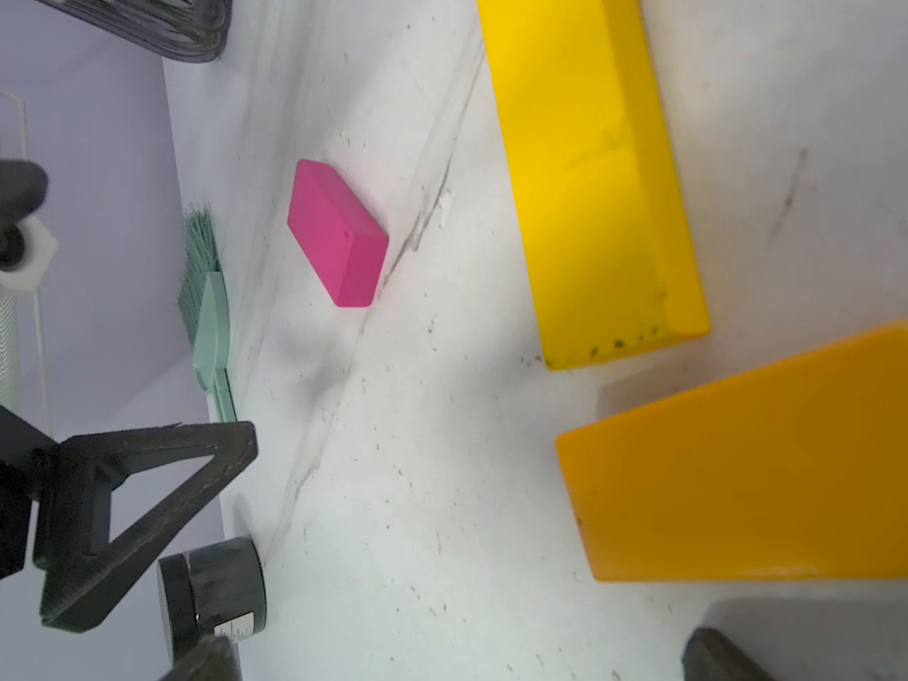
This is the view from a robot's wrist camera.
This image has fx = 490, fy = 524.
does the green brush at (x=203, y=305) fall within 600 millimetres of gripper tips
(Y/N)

Y.

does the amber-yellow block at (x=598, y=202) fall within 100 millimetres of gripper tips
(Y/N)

Y.

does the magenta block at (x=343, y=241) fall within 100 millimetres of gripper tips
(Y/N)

N.

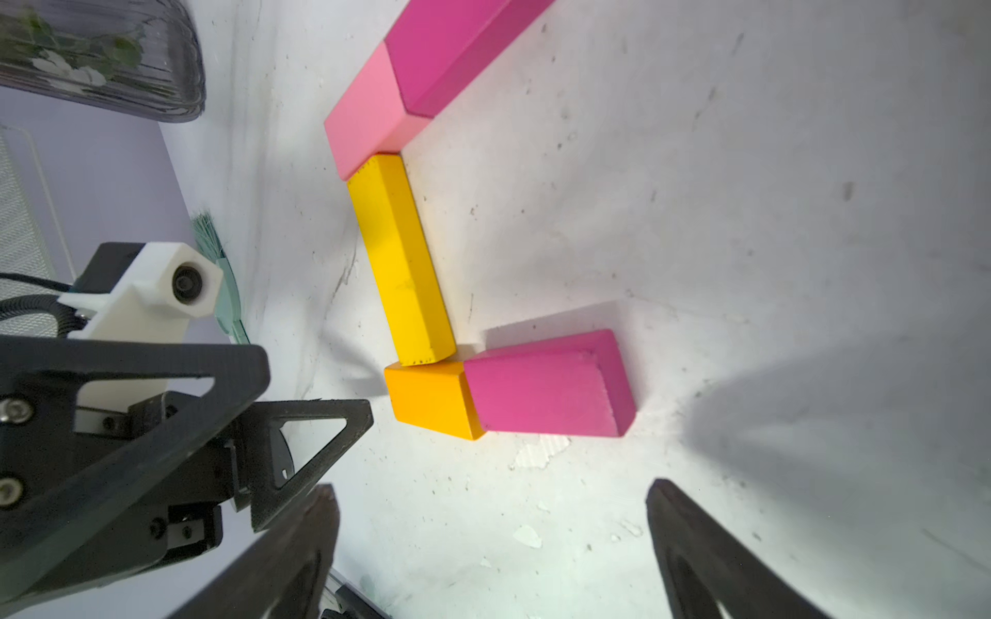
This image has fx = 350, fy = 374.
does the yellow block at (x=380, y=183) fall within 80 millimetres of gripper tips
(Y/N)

N.

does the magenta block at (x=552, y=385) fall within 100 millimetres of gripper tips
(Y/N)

Y.

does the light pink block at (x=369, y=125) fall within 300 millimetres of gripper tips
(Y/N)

Y.

